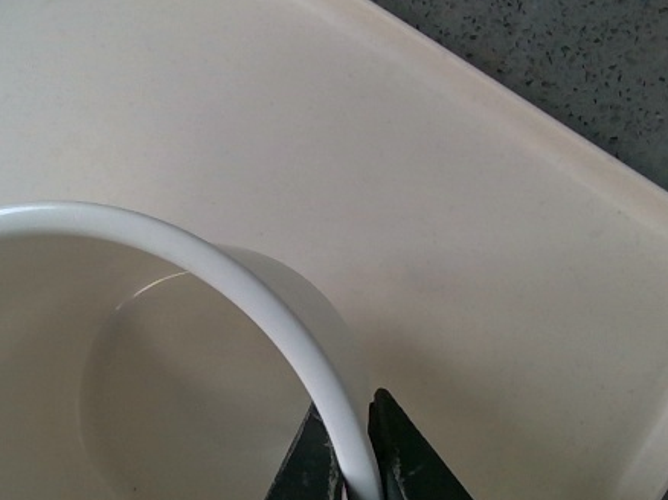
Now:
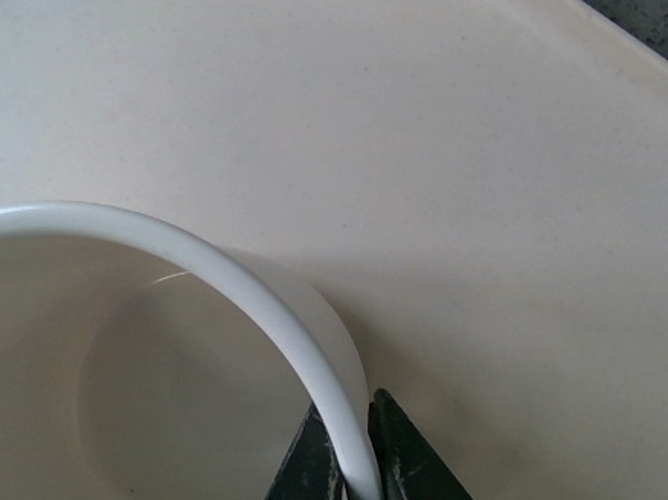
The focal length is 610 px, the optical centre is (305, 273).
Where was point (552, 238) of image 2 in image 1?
[431, 235]
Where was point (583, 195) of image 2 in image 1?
[454, 199]
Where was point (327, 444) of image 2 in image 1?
on the gripper
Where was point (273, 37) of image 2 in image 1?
[192, 81]
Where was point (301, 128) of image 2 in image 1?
[219, 156]
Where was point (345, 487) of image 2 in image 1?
on the gripper
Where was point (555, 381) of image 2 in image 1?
[442, 353]
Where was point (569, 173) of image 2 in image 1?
[442, 181]
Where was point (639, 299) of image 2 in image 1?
[504, 281]
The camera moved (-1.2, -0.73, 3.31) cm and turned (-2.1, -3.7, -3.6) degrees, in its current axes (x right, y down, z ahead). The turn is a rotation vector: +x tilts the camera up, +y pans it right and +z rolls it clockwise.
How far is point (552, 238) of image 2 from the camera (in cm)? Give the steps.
In image 1: (431, 235)
Lens distortion: small
Corrected for the turn = (431, 235) rotated by (2.1, 3.7, 3.6) degrees = (476, 221)
Shift in x = 476 - 552 = -76 px
Pixels from centre = 476 - 305 = 171 px
Depth = (focal length * move right - pixels from centre * move ahead) / shift = (610 * (-1.2) - 171 * 3.31) / (-76) = (-732 - 566.01) / (-76) = -1298.01 / (-76) = 17.1 cm
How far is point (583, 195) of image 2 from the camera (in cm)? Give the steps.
In image 1: (454, 199)
Lens distortion: small
Corrected for the turn = (454, 199) rotated by (2.1, 3.7, 3.6) degrees = (503, 186)
Shift in x = 503 - 583 = -80 px
Pixels from centre = 503 - 305 = 198 px
Depth = (focal length * move right - pixels from centre * move ahead) / shift = (610 * (-1.2) - 198 * 3.31) / (-80) = (-732 - 655.38) / (-80) = -1387.38 / (-80) = 17.3 cm
